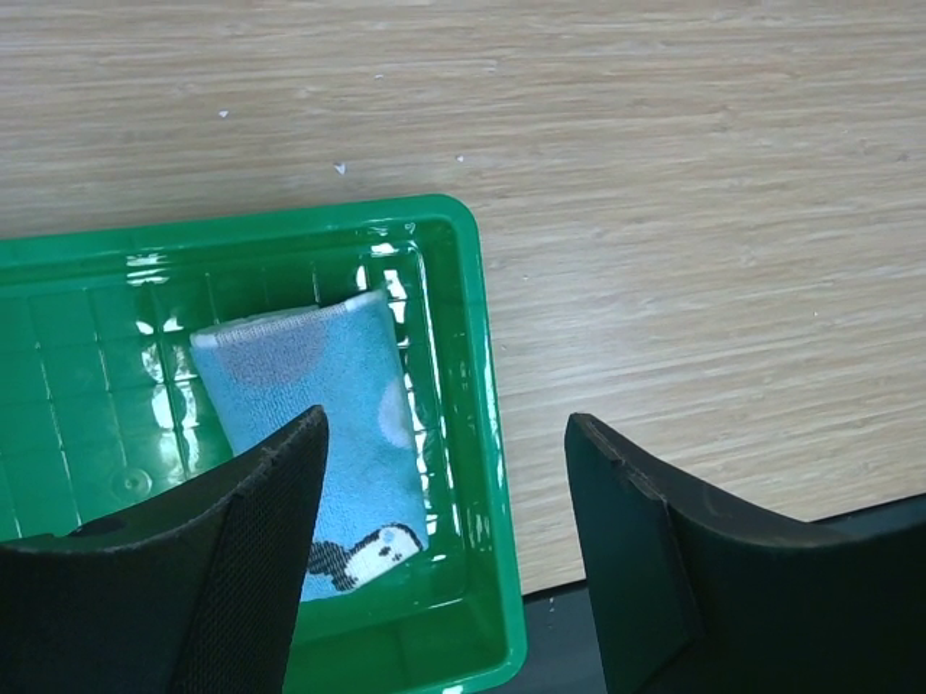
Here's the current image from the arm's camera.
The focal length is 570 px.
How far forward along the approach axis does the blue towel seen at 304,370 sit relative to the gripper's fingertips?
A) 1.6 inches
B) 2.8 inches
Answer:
B
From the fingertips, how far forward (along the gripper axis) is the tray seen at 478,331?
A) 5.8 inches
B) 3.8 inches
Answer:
B
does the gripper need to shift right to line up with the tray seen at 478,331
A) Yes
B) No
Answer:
A
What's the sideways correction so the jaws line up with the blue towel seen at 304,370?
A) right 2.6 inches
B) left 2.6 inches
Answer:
B
